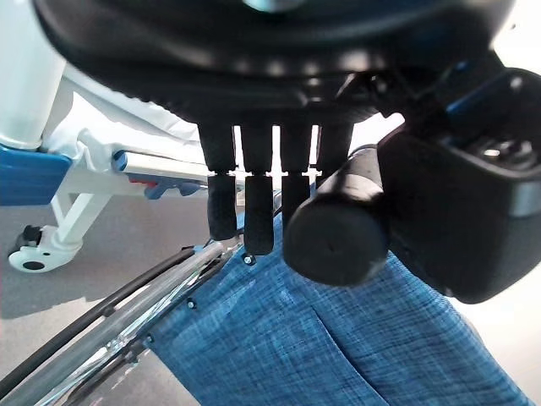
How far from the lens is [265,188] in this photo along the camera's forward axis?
0.116 m

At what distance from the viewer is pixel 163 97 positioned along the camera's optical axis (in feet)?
0.213

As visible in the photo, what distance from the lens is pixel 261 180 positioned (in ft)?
0.374

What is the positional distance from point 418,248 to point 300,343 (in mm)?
209

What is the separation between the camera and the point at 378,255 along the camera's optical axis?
6.5cm

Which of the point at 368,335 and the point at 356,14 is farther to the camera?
the point at 368,335

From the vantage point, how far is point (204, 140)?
0.357 ft

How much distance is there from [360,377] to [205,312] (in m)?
0.177

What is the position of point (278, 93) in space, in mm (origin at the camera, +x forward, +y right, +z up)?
(64, -1, 29)

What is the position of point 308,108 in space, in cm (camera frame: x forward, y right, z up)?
(7.4, 0.7, 2.9)

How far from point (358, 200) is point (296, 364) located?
0.780 feet

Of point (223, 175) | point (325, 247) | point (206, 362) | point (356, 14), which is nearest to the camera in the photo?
point (356, 14)

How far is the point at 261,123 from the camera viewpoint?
8.7 centimetres

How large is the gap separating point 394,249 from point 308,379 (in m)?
0.229

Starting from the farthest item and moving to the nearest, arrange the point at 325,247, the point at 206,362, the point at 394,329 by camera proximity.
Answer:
the point at 206,362
the point at 394,329
the point at 325,247

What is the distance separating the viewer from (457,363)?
216 mm

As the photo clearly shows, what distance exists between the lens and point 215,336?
0.297 metres

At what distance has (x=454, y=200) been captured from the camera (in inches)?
2.26

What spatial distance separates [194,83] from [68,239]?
70.6 centimetres

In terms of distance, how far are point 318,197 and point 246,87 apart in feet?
0.106

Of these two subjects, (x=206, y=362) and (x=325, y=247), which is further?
(x=206, y=362)

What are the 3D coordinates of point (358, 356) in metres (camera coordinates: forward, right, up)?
(0.223, 0.066, -0.126)

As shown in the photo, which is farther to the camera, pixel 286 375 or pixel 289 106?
pixel 286 375
